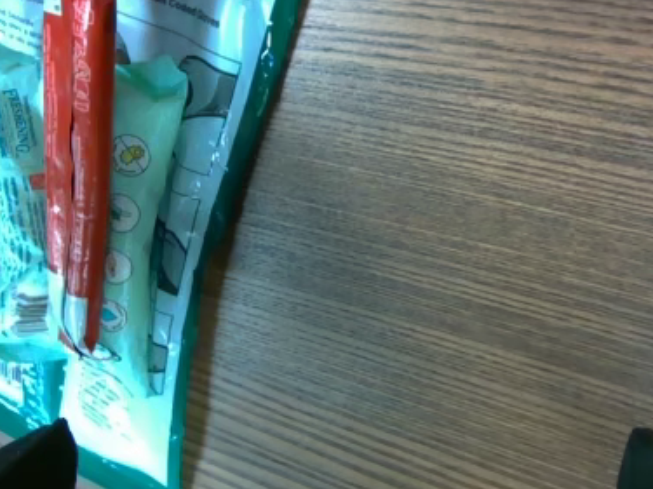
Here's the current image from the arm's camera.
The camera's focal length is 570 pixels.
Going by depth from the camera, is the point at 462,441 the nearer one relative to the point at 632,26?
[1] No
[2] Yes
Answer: [1] No
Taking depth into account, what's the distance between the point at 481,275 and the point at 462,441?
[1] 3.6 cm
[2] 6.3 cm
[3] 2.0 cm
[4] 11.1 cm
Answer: [2] 6.3 cm
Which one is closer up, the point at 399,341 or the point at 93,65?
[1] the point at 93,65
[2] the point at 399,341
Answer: [1] the point at 93,65
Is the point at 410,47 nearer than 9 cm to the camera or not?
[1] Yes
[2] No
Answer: [2] No
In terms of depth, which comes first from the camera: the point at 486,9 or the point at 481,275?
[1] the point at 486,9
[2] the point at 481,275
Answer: [1] the point at 486,9
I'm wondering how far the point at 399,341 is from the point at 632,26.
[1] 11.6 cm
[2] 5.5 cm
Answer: [1] 11.6 cm
